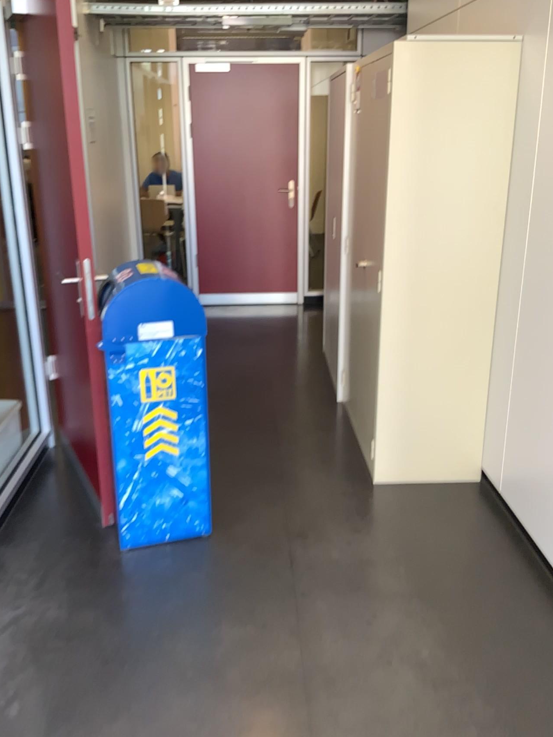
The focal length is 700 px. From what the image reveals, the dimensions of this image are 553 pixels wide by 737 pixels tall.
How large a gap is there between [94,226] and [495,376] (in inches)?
70.5

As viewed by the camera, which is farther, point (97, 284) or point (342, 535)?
point (342, 535)

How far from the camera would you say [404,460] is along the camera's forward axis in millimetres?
3229

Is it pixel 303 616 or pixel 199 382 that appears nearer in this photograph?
pixel 303 616

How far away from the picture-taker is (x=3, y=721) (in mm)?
1996

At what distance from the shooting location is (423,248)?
292 cm

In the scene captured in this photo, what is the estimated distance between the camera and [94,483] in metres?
2.96

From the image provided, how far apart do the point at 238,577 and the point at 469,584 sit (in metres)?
0.85

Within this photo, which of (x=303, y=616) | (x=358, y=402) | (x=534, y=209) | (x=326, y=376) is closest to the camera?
(x=303, y=616)

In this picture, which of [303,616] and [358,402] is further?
[358,402]

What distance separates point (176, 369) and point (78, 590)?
0.87 meters

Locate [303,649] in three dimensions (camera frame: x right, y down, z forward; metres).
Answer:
(0.09, 0.90, 2.26)

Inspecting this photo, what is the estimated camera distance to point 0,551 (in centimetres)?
276

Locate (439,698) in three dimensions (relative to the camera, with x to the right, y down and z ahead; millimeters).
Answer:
(476, 961, 2068)

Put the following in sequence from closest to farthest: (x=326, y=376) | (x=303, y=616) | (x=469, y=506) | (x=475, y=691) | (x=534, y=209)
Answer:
(x=475, y=691) → (x=303, y=616) → (x=534, y=209) → (x=469, y=506) → (x=326, y=376)

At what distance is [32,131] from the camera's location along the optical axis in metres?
3.14

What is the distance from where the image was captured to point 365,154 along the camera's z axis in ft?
9.22

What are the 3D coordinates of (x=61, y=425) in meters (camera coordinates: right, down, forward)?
(-0.98, 0.26, 3.21)

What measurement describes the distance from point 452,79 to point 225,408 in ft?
7.40

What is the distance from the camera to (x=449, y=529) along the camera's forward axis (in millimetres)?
2930

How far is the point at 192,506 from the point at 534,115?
1953 mm

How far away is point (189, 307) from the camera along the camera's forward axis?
2540mm

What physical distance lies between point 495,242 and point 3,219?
7.09 ft
